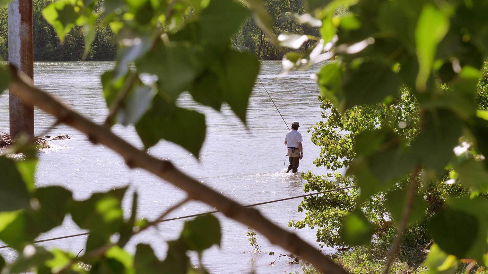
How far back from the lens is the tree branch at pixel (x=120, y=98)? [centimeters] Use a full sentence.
Along the camera's viewing axis, the tree branch at pixel (x=120, y=98) is 89.2cm out.

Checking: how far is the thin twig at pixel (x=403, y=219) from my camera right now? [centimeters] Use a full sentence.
Looking through the camera, the thin twig at pixel (x=403, y=219) is about 103.6cm away.

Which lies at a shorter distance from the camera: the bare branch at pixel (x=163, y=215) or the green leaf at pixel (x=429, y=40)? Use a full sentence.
Between the bare branch at pixel (x=163, y=215) and the green leaf at pixel (x=429, y=40), the one that comes first in depth is the green leaf.

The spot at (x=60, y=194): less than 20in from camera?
no

